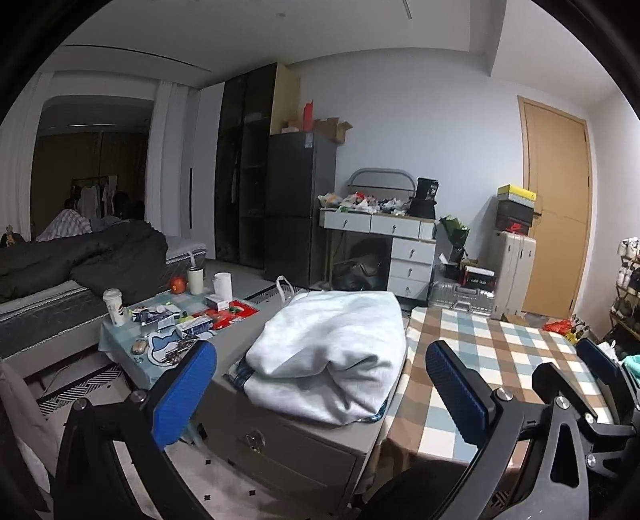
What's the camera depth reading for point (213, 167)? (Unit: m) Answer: 2.31
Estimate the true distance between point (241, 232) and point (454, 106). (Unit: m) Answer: 2.46
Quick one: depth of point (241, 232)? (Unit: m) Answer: 2.38
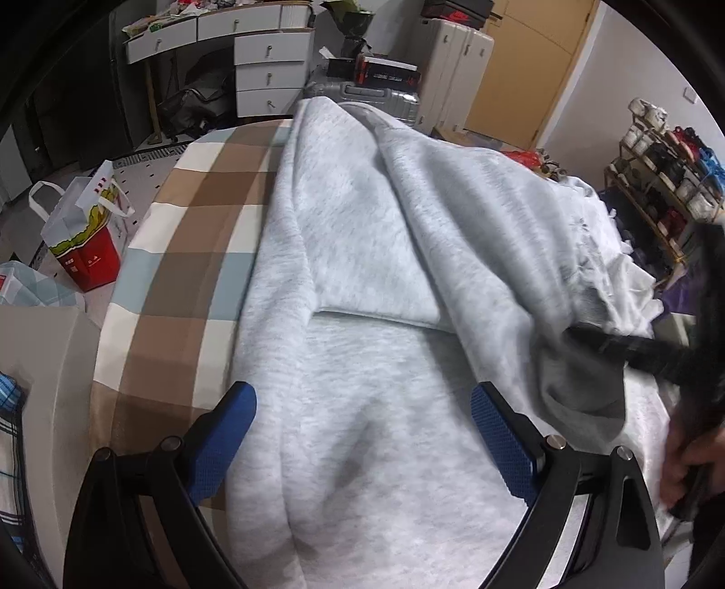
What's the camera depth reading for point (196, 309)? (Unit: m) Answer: 0.17
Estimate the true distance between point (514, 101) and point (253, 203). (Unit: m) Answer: 2.23
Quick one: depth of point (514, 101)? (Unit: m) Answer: 1.39
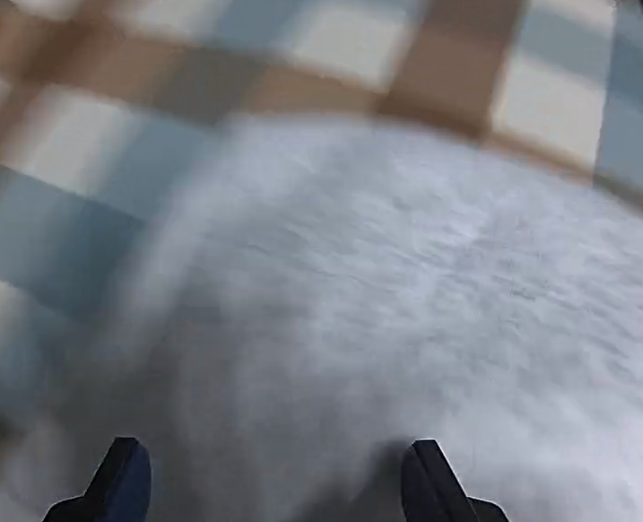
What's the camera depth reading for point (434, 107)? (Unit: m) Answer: 0.30
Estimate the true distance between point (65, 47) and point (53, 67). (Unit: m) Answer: 0.02
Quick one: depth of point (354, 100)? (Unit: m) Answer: 0.31
